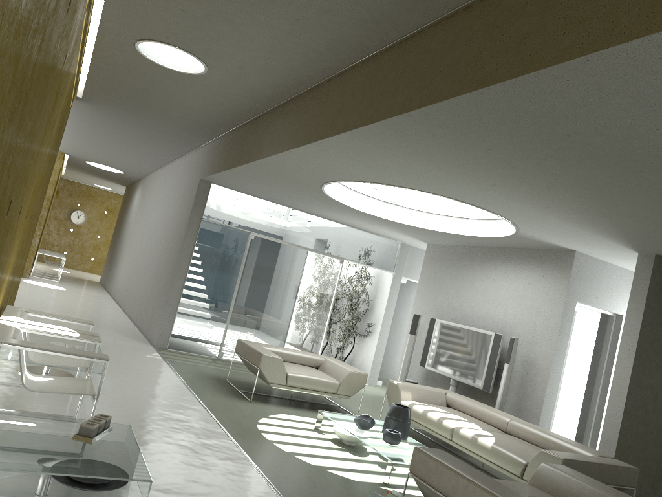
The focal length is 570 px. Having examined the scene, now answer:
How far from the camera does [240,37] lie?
15.6ft

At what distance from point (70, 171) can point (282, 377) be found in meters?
15.1

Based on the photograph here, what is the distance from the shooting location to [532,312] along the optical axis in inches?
296

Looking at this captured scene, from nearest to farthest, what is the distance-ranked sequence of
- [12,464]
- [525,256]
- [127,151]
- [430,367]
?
[12,464], [525,256], [430,367], [127,151]

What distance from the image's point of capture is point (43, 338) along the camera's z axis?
5814 mm

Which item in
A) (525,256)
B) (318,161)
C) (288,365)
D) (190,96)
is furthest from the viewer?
(525,256)

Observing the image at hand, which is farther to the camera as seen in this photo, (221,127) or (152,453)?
(221,127)

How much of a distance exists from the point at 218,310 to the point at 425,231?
11.6ft

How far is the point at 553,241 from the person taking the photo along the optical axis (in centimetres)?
695

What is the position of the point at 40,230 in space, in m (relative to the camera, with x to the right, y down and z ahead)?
(-7.32, -0.46, 14.45)

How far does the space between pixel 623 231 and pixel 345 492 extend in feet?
11.7

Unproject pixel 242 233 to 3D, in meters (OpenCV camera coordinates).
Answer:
(-1.44, -0.24, 9.37)

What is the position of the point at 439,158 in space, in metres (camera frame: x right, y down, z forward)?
(0.88, -0.72, 4.63)

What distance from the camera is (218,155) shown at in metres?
8.29

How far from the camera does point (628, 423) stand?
20.0ft

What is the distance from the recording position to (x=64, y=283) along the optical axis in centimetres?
1542

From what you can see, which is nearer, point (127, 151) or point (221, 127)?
point (221, 127)

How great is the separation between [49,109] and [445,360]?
21.3 feet

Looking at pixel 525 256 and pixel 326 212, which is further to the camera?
pixel 326 212

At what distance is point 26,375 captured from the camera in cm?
394

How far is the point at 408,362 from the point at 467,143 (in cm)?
571

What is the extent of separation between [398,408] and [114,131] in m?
7.31

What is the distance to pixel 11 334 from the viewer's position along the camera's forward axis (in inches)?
148
